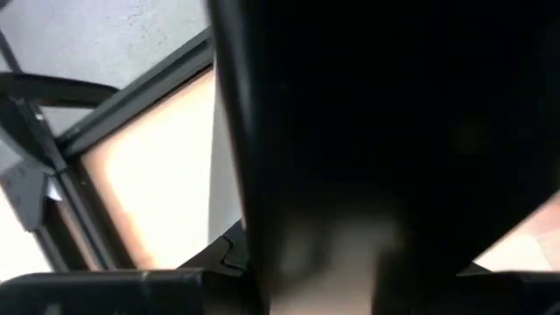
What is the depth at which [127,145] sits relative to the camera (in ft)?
0.807

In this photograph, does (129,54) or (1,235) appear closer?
(129,54)

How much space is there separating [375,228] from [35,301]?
58mm

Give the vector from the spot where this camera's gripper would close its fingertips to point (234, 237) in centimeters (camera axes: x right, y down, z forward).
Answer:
(-2.3, 0.1, -3.5)

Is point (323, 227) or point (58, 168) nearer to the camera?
point (323, 227)

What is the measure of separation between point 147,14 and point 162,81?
0.056m

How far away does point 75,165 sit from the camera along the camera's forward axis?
0.829ft

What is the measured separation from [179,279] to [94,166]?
27.4cm

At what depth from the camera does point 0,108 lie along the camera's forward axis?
223 millimetres

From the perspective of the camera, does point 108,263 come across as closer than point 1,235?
Yes

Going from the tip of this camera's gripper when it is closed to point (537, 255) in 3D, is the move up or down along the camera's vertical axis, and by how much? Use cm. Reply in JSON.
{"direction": "down", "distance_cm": 4.3}

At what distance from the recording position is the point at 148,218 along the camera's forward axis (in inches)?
10.00

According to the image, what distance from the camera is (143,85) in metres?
0.220

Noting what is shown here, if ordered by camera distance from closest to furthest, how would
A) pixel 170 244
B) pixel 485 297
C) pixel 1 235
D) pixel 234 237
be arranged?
pixel 485 297 < pixel 234 237 < pixel 170 244 < pixel 1 235

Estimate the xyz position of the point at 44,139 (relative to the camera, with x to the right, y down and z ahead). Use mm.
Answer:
(-203, -18, 239)

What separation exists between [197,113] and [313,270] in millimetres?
184

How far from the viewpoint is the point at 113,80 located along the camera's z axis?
0.790 ft

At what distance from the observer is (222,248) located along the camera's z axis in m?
0.068

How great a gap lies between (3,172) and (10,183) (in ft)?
0.039

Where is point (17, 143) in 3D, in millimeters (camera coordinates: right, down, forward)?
(-218, -14, 230)

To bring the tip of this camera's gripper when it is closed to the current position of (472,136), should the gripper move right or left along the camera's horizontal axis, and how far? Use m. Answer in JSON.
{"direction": "right", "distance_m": 0.023}

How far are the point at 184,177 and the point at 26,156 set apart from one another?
0.133 m

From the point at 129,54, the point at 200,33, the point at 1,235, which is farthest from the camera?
the point at 1,235

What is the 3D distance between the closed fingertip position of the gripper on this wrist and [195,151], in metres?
0.147

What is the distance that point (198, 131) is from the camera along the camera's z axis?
22.6cm

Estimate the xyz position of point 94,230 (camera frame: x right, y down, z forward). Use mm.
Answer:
(-166, 62, 247)

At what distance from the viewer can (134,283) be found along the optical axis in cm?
3.6
